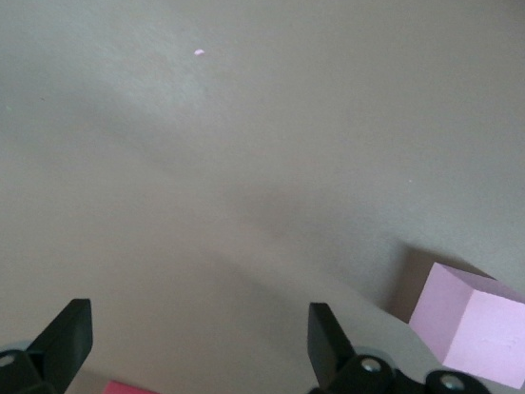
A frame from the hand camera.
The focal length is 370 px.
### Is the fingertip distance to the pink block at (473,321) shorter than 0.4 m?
yep

